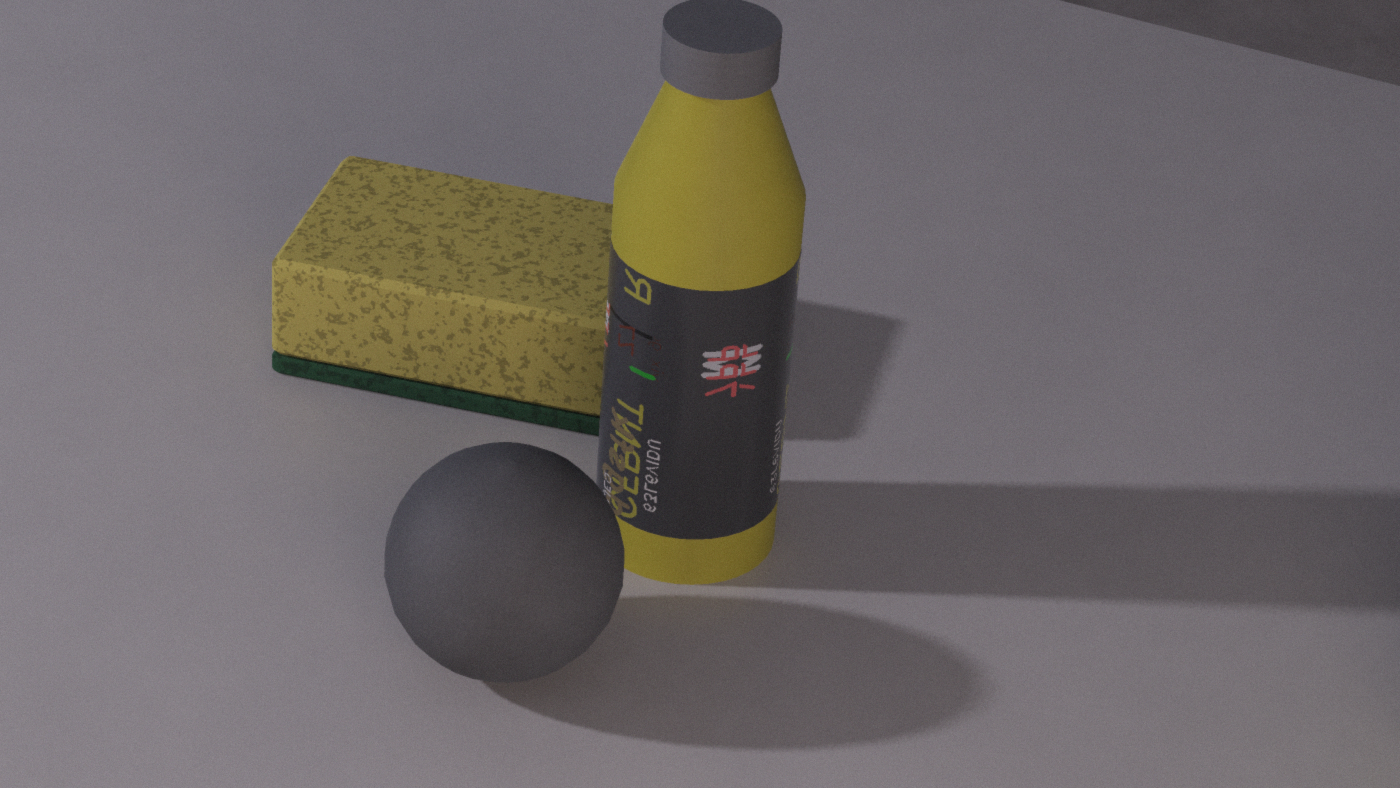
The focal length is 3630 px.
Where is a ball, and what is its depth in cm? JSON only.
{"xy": [504, 562], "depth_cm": 89.3}
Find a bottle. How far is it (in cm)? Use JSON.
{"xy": [702, 304], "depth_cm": 92.3}
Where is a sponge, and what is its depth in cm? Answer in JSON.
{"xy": [448, 293], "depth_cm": 101.5}
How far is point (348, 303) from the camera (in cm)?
102.4
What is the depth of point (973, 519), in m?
1.006
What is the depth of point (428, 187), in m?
1.062
